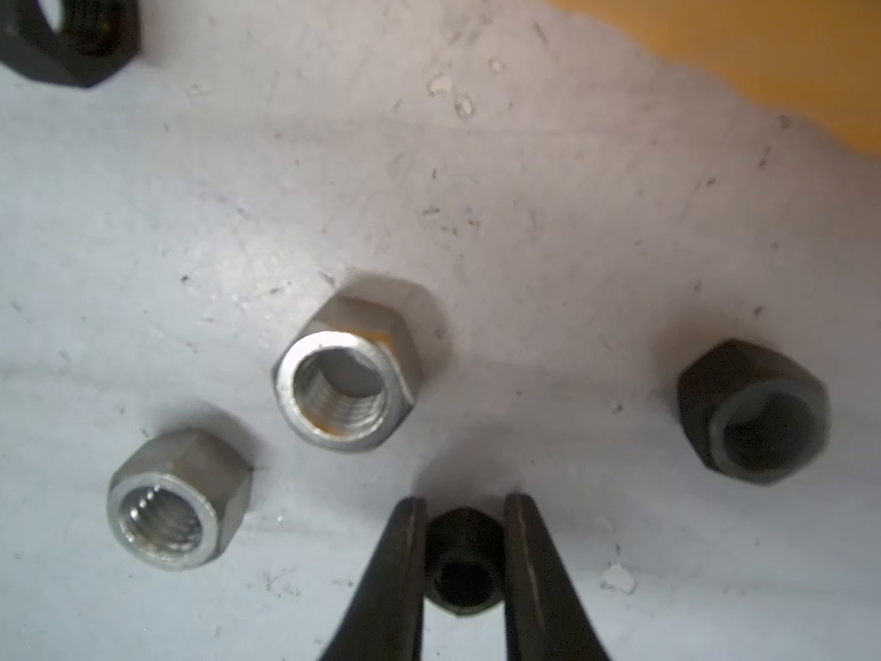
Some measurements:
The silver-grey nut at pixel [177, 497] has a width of 1.0 in.
